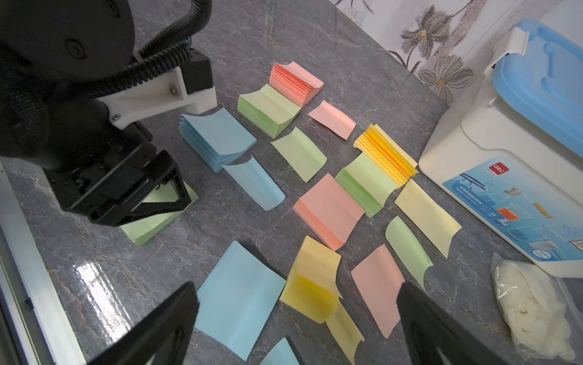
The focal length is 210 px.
Can you tell me the distance from the gripper's fingers to the blue page near 240,292? Use mm. No need to be exact. Leave out the unit.
153
Give me the side offset to the green page near 296,147, measured from the fingertips. Use mm. No need to be exact. Leave out the unit. Positive means right.
-3
Where does the pink page near 377,275 sit, left or right, with respect to the gripper?
right
Forward distance along the gripper's axis, fingertips to the green page near 296,147? Use mm. No need to be exact. Leave out the unit.
265
Distance from the jaw tips to the pink page near 377,275 along the approach axis? Use mm. No need to be exact. Leave out the unit.
130
